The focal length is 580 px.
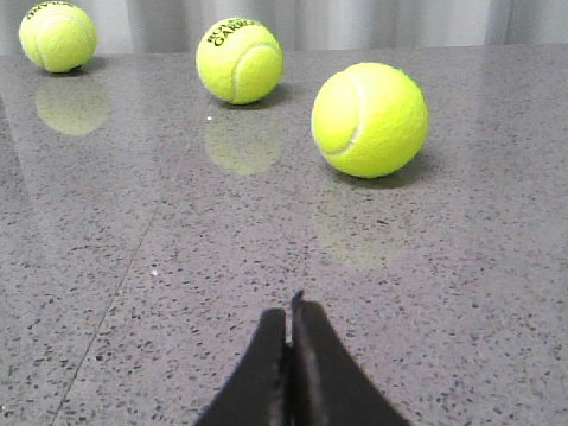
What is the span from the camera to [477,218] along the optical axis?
0.304 metres

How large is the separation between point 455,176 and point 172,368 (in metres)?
0.207

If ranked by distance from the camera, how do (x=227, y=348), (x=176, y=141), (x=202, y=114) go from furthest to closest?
1. (x=202, y=114)
2. (x=176, y=141)
3. (x=227, y=348)

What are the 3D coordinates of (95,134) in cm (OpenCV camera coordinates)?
(-13.6, -5.7, 42.1)

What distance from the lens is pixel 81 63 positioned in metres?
0.556

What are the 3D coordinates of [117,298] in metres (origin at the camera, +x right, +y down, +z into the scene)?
(-0.072, 0.037, 0.255)

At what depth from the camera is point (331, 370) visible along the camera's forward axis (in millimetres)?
88

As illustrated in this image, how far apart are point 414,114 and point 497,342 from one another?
138 mm

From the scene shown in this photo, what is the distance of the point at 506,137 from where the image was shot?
0.395 meters

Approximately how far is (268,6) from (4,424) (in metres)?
0.507

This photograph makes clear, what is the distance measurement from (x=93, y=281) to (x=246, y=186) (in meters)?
0.109

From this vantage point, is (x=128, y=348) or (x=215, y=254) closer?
(x=128, y=348)

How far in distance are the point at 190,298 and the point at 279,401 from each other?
17.7cm

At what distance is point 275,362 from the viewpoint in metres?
0.091

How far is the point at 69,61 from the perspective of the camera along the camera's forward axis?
543 mm

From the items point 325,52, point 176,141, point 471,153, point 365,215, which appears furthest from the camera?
point 325,52

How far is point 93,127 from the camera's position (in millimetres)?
433

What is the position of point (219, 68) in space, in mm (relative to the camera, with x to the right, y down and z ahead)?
(-48, -109, 436)

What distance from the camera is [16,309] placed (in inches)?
9.92

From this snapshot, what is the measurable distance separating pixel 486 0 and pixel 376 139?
368 mm

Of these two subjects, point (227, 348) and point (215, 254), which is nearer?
point (227, 348)

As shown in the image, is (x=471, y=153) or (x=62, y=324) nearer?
(x=62, y=324)

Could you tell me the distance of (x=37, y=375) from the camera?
0.715ft
